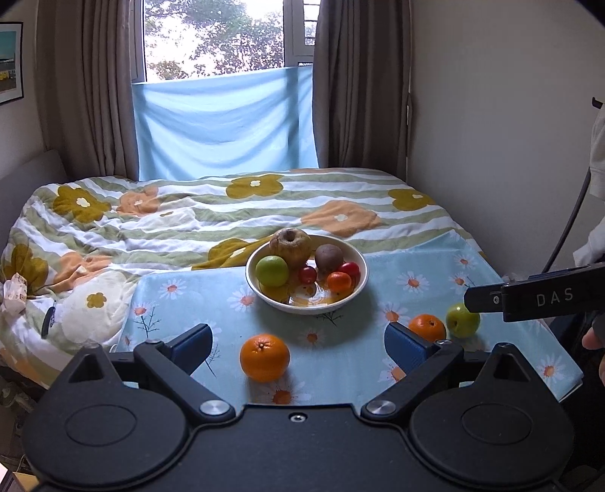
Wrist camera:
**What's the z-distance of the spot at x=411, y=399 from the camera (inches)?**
Around 2.5 inches.

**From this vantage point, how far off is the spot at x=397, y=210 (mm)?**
Looks like 1083 millimeters.

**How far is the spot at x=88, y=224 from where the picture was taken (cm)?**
It's 96.5 centimeters away.

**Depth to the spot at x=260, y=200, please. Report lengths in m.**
That's 1.161 meters.

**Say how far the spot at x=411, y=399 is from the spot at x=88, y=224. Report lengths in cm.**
About 131.3 centimeters, straight-line.

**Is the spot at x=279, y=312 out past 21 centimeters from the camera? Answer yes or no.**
yes

